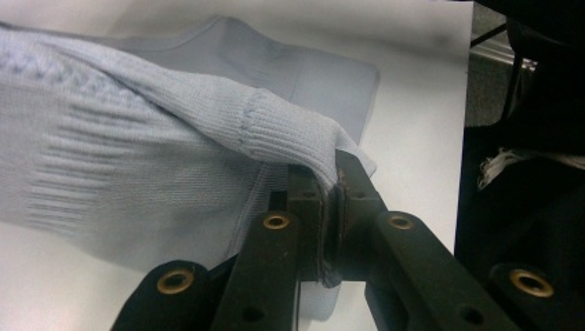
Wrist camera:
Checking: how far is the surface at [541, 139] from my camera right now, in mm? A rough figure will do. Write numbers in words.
Two hundred sixty-nine millimetres
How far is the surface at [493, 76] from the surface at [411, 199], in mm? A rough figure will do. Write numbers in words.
One thousand sixty-nine millimetres
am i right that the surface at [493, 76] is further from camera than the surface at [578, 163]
Yes
